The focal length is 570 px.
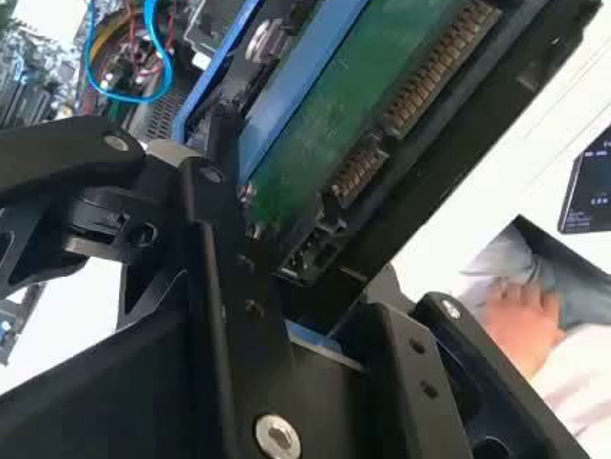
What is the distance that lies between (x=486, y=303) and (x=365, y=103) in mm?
751

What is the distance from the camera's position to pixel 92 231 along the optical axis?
108 mm

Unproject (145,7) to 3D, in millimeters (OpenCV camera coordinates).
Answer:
(-86, -120, 292)

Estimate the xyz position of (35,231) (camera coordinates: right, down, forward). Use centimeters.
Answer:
(-4.9, 0.1, 9.9)

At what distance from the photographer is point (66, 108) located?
422 millimetres

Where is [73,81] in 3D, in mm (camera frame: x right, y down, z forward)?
(-178, -114, 412)

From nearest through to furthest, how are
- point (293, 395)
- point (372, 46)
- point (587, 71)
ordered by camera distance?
point (293, 395)
point (372, 46)
point (587, 71)

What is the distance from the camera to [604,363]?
2.719 feet

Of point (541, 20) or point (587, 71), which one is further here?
point (587, 71)

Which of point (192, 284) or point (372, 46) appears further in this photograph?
point (372, 46)

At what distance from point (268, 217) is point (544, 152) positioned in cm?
45.2

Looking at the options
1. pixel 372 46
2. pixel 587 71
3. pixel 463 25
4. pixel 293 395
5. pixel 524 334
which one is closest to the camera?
pixel 293 395

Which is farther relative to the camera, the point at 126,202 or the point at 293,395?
the point at 126,202

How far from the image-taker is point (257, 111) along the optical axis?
0.156 metres

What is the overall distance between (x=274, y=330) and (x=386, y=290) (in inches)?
1.77

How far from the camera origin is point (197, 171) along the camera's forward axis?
117 mm

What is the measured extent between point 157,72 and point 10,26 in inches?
4.90

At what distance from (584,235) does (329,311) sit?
0.688 m

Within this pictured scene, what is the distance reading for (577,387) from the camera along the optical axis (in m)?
0.817

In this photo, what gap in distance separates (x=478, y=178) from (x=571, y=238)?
0.873 feet

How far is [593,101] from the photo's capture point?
49.3 cm

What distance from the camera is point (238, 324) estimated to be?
81 millimetres

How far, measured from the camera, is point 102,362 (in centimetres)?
7.1
